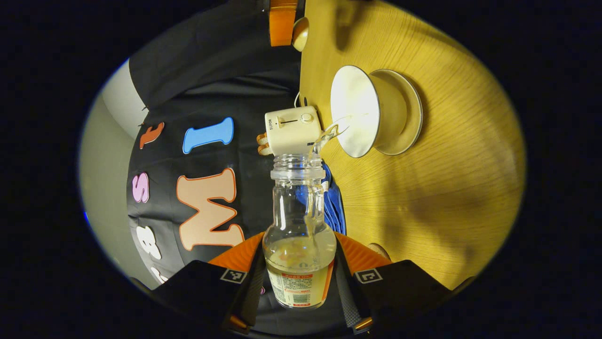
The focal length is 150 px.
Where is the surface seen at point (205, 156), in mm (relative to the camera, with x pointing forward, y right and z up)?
(522, -388, 71)

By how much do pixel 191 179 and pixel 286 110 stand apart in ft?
1.56

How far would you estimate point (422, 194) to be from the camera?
0.11 meters

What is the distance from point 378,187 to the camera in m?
0.20

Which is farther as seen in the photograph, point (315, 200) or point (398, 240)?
point (398, 240)

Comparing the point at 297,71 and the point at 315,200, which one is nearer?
the point at 315,200

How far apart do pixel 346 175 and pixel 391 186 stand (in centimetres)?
14.5

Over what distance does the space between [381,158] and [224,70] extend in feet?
2.30

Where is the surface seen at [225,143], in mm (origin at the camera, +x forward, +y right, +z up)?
(540, -303, 128)

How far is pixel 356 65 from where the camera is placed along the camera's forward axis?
6.31 inches

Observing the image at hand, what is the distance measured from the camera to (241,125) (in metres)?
0.56

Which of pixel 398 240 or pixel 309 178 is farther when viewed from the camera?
pixel 398 240

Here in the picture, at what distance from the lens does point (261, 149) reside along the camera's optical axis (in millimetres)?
456

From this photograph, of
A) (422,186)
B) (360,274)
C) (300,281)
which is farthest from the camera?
(422,186)

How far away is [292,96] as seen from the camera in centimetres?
61.5

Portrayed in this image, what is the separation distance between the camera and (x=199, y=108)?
55.7cm

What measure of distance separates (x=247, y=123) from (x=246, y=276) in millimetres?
613

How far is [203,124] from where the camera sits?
54.8 centimetres

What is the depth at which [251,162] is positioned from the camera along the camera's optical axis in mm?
538

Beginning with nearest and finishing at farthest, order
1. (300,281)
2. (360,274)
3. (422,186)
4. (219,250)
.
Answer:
1. (360,274)
2. (300,281)
3. (422,186)
4. (219,250)

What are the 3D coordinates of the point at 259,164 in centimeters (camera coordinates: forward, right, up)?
(53.9, -15.4, 2.9)

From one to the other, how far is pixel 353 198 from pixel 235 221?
1.383 ft

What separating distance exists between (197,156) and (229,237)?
0.39 meters
